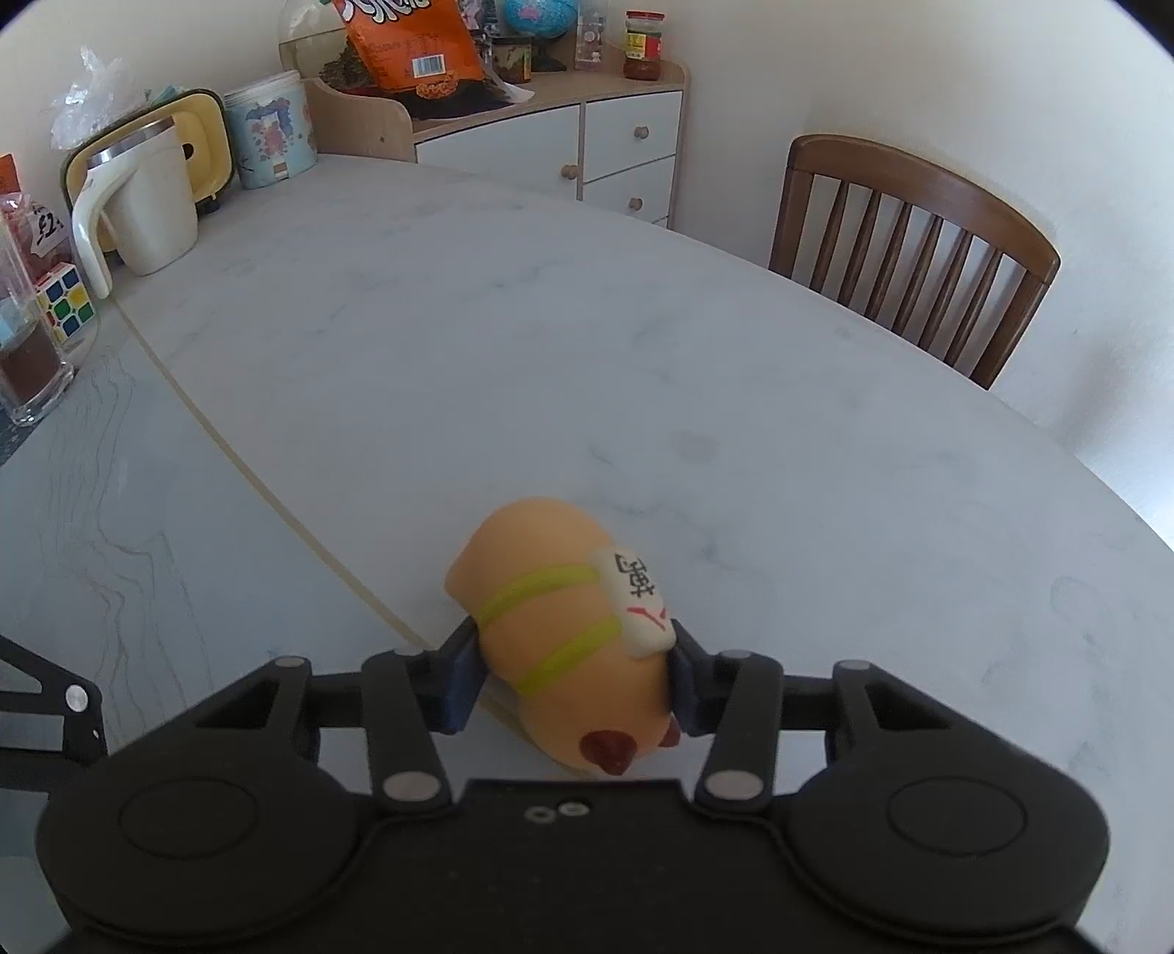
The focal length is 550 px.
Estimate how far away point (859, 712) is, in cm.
7.0
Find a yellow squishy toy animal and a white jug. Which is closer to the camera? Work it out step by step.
Yellow squishy toy animal: pixel (569, 610), depth ~ 11.1 cm
White jug: pixel (152, 190), depth ~ 29.6 cm
Depths: 11.1 < 29.6
Closer to the camera: yellow squishy toy animal
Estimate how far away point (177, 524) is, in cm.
19.3
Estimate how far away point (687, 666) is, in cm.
10.3
